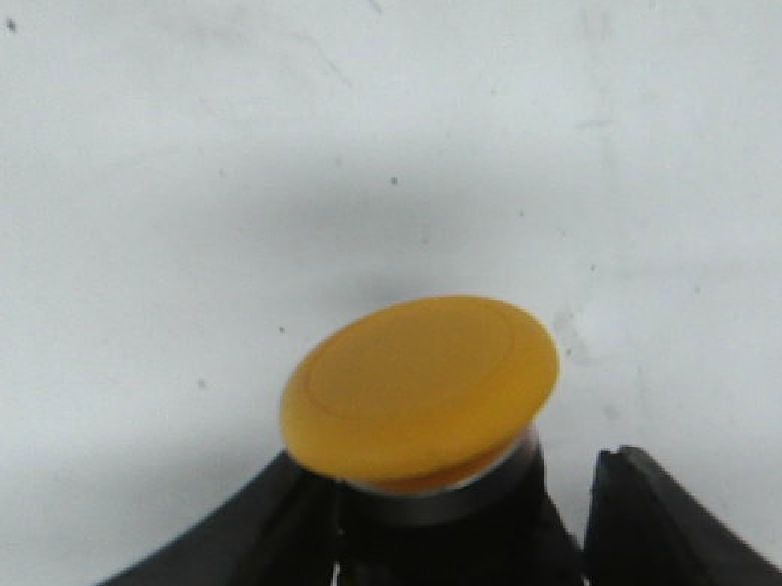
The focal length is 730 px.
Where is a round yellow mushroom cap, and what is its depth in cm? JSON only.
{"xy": [411, 397], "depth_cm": 10.0}
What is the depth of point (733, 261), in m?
0.198
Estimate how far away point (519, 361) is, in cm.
10.7
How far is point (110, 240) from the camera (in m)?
0.169
